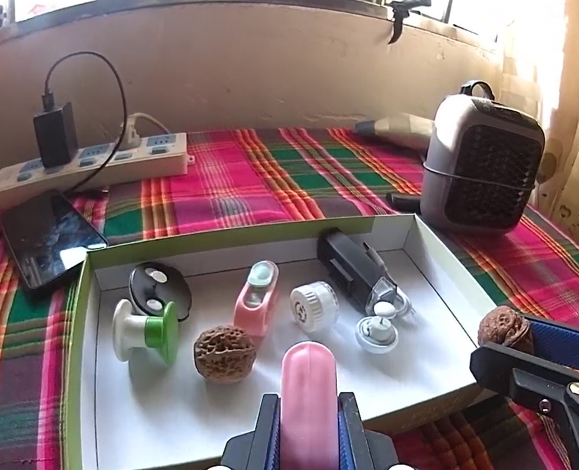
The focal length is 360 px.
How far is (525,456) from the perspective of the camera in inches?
5.74

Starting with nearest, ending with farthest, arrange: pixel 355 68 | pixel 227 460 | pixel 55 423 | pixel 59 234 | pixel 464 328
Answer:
pixel 227 460
pixel 55 423
pixel 464 328
pixel 59 234
pixel 355 68

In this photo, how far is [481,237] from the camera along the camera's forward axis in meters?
0.332

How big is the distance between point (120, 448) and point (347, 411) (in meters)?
0.119

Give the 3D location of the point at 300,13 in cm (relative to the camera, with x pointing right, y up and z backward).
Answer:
(1.2, 33.7, -47.7)

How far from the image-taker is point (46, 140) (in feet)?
1.078

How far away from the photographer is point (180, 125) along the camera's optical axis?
51.6 centimetres

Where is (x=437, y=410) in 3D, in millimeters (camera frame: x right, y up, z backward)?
(73, -83, -153)

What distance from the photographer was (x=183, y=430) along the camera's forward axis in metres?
0.153

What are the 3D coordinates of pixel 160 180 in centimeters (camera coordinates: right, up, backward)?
(-13.4, 6.1, -36.7)

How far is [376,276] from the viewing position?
0.222 m

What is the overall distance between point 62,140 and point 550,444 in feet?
1.657

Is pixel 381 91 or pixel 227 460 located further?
pixel 381 91

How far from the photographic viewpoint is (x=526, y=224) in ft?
1.255

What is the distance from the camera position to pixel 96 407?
156mm

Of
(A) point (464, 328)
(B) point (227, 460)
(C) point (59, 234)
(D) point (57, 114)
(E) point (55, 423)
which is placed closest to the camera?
(B) point (227, 460)

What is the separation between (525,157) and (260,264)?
25.9 centimetres

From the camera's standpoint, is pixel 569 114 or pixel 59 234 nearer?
pixel 59 234

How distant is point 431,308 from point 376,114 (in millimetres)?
453

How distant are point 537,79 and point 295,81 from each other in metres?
0.382

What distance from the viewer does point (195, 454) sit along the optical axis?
5.65 inches

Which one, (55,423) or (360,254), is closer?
(55,423)

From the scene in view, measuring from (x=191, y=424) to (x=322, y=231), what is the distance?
0.509 ft
